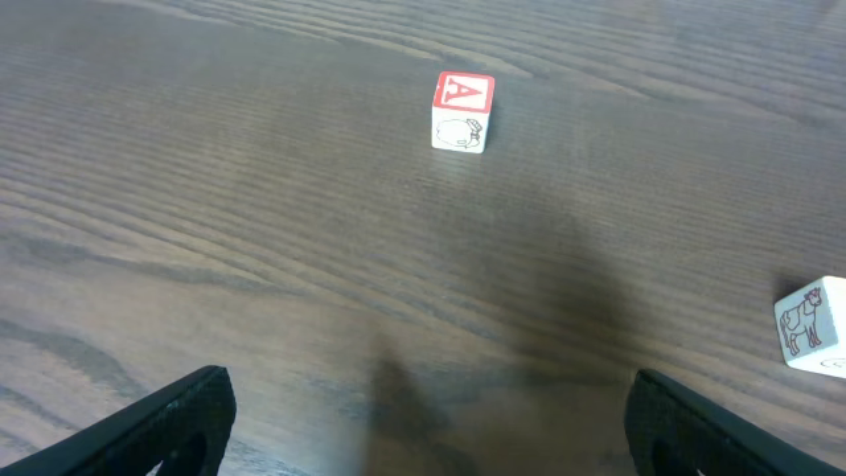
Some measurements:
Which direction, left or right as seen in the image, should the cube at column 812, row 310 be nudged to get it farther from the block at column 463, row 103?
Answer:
right
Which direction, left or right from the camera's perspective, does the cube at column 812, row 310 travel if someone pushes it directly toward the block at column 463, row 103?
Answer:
left
